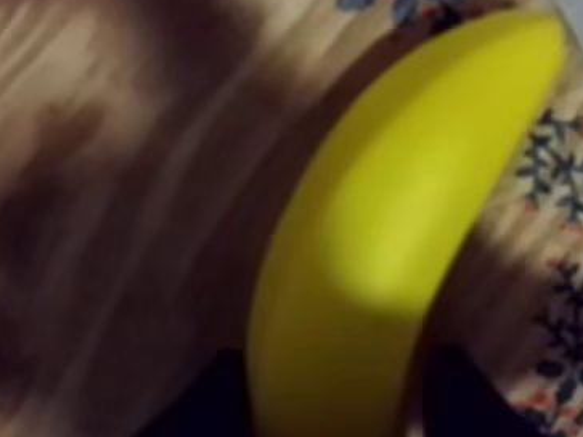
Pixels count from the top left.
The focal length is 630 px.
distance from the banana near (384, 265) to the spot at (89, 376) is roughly three inches
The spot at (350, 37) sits five inches from the camera.
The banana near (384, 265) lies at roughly four inches from the camera.
